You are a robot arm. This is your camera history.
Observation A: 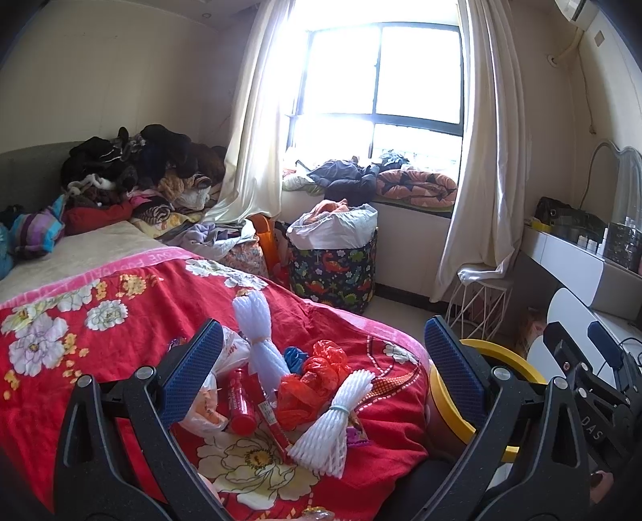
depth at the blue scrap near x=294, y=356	30.4 centimetres
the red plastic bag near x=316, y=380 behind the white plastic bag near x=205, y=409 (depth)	6.1 centimetres
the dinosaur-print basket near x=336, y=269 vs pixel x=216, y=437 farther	The dinosaur-print basket near x=336, y=269
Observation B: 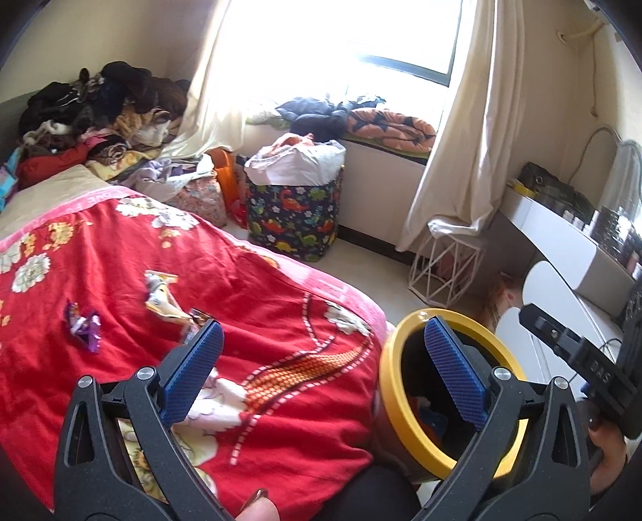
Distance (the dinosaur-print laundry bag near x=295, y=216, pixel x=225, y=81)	113.3 centimetres
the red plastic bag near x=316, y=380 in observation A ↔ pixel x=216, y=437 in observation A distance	13.7 centimetres
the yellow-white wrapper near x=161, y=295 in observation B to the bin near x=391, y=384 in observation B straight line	26.1 centimetres
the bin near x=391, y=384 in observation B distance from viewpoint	21.2 centimetres
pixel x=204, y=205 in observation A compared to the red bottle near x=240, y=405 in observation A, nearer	The red bottle near x=240, y=405 in observation A
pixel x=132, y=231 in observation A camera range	98.7 centimetres
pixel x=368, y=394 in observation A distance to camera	30.7 centimetres
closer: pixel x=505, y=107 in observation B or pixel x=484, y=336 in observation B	Pixel x=484, y=336 in observation B
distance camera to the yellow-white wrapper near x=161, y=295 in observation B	23.3 centimetres
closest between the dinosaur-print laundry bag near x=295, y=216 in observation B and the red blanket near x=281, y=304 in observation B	The red blanket
